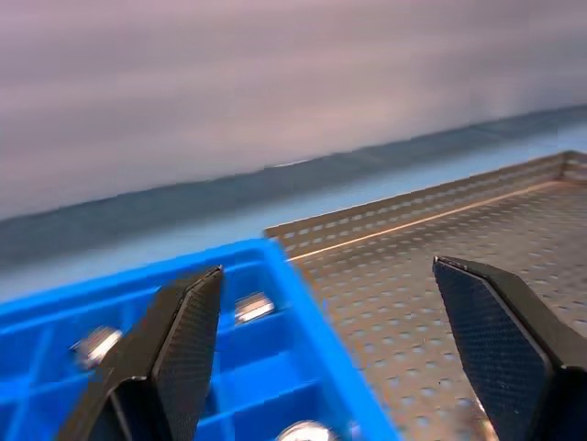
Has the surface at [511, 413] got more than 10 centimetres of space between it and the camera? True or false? false
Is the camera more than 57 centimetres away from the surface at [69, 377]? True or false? false
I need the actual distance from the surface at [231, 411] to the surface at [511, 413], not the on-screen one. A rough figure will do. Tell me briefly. Straight line: 16 centimetres.
